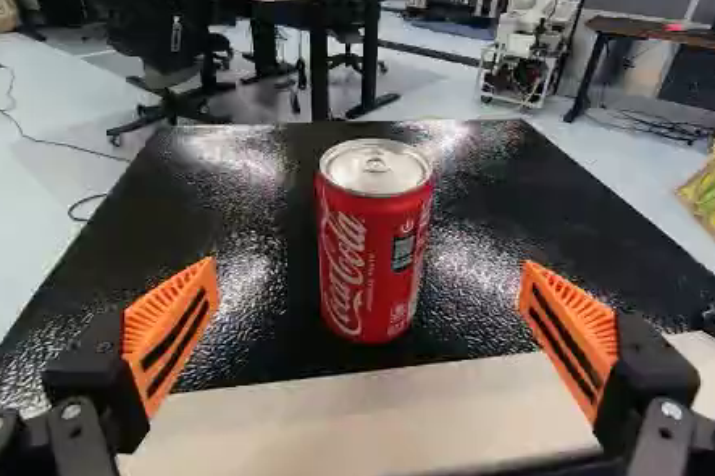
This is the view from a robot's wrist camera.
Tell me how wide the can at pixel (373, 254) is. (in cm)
5.6 cm
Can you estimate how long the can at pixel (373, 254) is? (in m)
0.114 m
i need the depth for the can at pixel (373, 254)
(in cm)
18.5 cm
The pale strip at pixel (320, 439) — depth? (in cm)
18.1 cm
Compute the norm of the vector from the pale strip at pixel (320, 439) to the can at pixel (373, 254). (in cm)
9.1 cm
